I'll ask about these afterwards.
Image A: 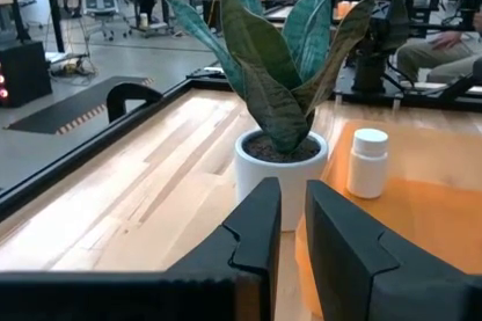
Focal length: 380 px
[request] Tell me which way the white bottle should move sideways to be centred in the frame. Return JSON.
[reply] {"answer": "left"}
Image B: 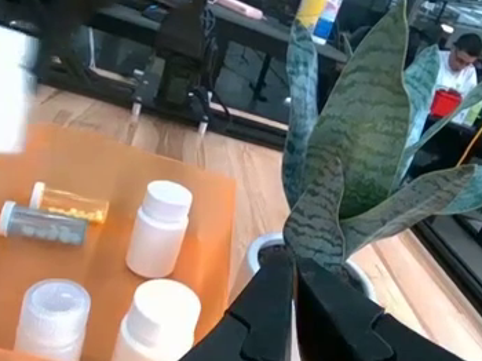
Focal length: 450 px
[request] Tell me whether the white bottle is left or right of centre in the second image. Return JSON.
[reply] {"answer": "left"}
